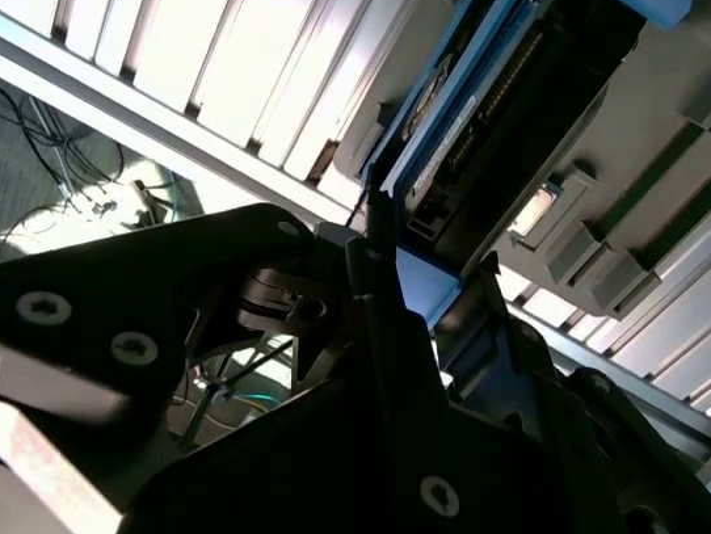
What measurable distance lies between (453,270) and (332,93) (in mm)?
189

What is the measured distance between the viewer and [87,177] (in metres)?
1.230

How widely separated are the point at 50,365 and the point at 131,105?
11.03 inches

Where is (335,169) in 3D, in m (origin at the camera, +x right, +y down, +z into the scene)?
(-0.012, -0.058, 0.311)

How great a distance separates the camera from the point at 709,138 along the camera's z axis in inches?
10.65

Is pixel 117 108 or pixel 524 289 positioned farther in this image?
pixel 524 289

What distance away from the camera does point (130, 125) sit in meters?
0.310

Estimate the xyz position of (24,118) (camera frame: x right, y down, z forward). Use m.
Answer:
(-0.733, -0.328, 1.174)

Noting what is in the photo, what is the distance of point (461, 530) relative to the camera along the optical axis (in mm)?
64

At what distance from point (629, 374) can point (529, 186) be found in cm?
29.9

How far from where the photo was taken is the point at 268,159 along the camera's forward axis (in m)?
0.315

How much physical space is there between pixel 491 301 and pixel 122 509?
0.308 feet

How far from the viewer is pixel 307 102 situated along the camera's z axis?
0.295 m

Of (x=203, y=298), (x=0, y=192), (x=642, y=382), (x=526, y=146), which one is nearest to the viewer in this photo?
(x=203, y=298)

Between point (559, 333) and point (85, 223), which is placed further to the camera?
point (85, 223)

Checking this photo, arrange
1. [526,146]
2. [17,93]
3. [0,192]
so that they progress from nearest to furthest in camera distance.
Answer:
[526,146] → [17,93] → [0,192]

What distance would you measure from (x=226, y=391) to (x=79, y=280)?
105.7cm

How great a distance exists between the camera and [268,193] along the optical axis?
326 millimetres

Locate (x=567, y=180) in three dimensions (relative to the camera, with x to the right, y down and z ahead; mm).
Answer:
(117, -48, 284)

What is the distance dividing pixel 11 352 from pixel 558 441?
8.0 centimetres

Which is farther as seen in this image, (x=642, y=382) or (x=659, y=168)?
(x=642, y=382)

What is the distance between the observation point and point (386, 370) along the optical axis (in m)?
0.082

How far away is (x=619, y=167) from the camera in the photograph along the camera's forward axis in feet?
0.934
